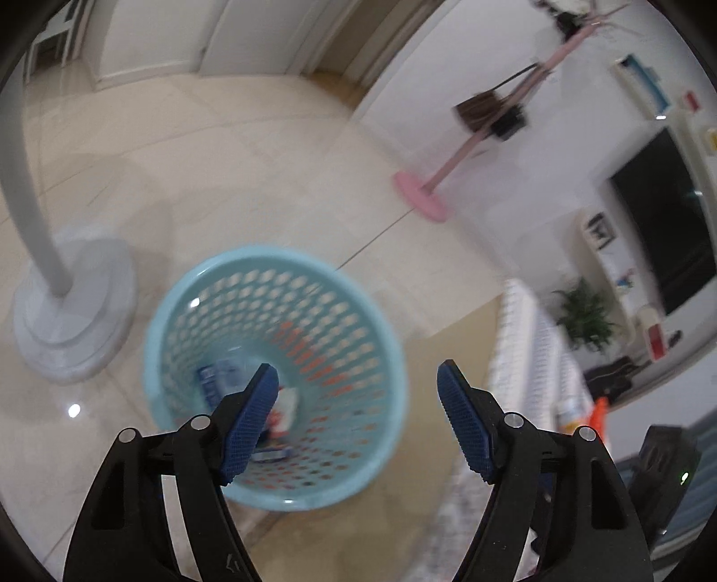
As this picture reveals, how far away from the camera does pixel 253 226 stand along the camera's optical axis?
0.722 meters

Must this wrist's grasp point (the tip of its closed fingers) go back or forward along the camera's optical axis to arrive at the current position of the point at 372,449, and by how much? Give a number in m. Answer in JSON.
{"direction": "forward", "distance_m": 0.120}

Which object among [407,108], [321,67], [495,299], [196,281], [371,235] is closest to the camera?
[196,281]

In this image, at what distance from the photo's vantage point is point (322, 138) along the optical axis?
120.0cm

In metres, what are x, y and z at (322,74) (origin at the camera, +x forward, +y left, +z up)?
(1.965, 0.339, 2.097)

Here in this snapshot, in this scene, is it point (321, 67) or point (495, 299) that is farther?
point (321, 67)

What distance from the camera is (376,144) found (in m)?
1.497

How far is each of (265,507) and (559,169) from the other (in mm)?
1724

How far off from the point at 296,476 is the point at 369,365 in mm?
160

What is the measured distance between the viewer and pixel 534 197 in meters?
1.259

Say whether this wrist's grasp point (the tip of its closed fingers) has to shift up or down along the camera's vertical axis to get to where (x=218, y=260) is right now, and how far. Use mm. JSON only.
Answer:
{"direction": "up", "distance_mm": 73}

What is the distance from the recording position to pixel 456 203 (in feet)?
5.001

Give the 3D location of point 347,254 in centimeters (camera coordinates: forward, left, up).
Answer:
(86.4, 3.7, 13.4)

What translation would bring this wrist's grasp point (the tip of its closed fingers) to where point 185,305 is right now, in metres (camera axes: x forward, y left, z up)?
(0.104, 0.171, 0.026)

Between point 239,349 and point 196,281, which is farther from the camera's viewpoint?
point 239,349

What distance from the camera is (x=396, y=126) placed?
1.437 meters

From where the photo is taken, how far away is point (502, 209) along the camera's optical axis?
1.403 metres

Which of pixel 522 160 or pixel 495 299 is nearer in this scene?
pixel 495 299

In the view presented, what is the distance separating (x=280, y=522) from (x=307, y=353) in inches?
12.66

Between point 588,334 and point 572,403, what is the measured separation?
124.8cm

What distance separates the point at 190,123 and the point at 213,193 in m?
0.459

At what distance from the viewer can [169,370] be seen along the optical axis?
8.49 inches

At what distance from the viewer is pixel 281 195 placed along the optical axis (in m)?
0.847

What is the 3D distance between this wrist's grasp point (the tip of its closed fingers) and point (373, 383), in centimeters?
20.3

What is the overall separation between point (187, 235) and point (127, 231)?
17.2cm

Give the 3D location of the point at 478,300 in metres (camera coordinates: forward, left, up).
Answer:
(1.186, -0.547, -0.015)

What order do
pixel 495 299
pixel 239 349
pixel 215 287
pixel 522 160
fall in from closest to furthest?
pixel 215 287 < pixel 239 349 < pixel 495 299 < pixel 522 160
